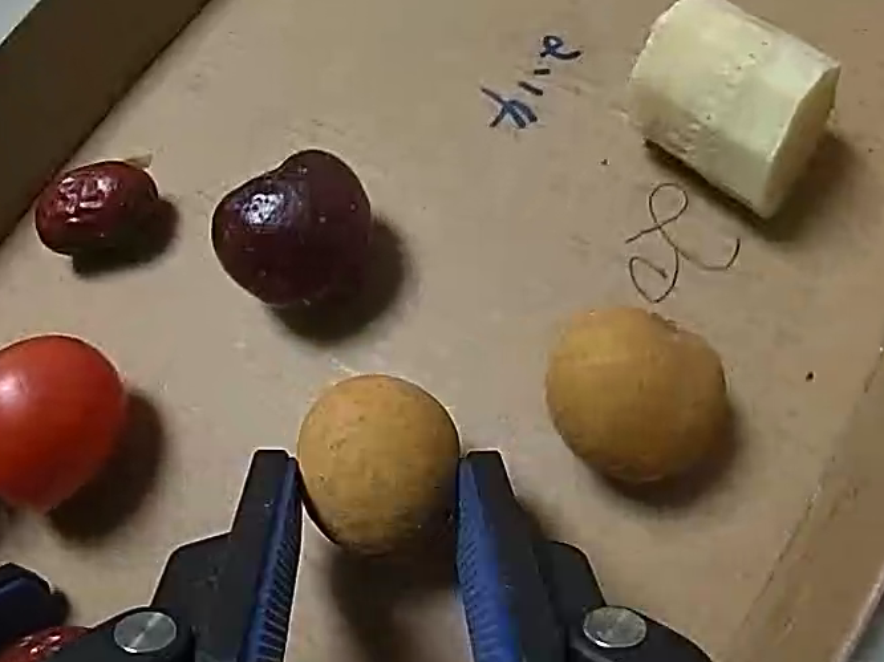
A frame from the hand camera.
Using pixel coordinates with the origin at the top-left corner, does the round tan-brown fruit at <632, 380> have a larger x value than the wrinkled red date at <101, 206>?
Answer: yes
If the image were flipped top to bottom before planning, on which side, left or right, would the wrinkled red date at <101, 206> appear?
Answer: left
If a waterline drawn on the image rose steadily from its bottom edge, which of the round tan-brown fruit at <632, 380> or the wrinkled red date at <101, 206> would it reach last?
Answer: the wrinkled red date
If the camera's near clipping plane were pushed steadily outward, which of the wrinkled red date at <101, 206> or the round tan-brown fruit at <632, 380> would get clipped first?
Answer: the round tan-brown fruit
